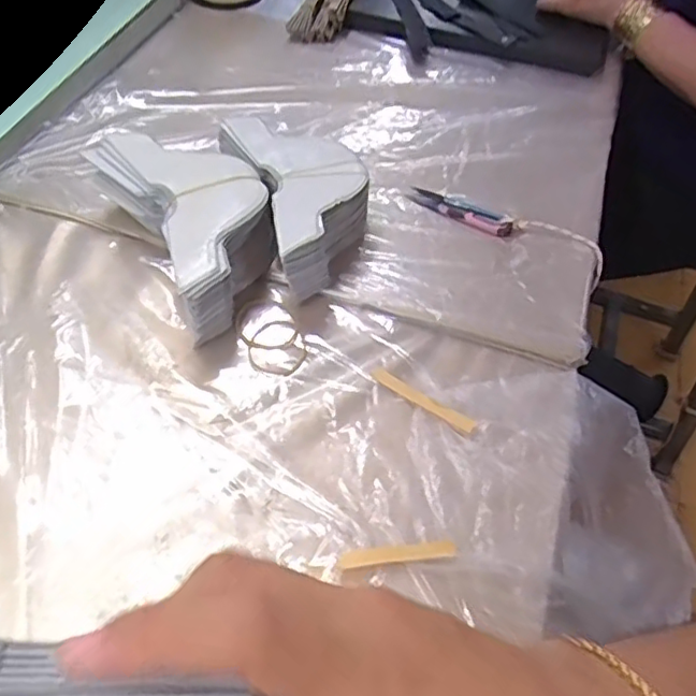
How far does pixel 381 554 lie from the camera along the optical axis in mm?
403

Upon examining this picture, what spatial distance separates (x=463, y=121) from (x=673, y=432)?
0.769 metres

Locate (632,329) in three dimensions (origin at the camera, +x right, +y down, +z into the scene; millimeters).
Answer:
(606, -40, 1404)

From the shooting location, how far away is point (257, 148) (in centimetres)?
54.9

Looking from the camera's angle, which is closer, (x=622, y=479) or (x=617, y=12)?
(x=622, y=479)

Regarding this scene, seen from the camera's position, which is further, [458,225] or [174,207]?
[458,225]

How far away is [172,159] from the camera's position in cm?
52.4

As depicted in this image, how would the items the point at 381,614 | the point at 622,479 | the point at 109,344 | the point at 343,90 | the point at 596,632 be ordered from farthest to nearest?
the point at 343,90 → the point at 622,479 → the point at 109,344 → the point at 596,632 → the point at 381,614

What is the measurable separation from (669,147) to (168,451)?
2.222 ft

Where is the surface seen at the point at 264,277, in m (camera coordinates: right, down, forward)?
(-0.069, -0.058, 0.543)

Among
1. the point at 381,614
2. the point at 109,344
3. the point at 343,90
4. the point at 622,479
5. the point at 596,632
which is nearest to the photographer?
the point at 381,614

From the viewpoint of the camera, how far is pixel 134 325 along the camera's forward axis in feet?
1.612

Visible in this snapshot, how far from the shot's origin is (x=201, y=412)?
1.495ft

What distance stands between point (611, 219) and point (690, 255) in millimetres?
131

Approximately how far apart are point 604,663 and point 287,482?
0.241 m

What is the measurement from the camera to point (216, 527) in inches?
16.37

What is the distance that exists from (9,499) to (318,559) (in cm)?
19.7

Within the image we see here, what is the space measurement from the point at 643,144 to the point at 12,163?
2.316ft

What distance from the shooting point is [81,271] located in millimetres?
520

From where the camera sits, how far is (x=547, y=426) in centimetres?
46.3

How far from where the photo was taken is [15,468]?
1.386 ft

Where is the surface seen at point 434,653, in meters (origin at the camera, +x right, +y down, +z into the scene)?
(0.024, 0.084, 0.180)
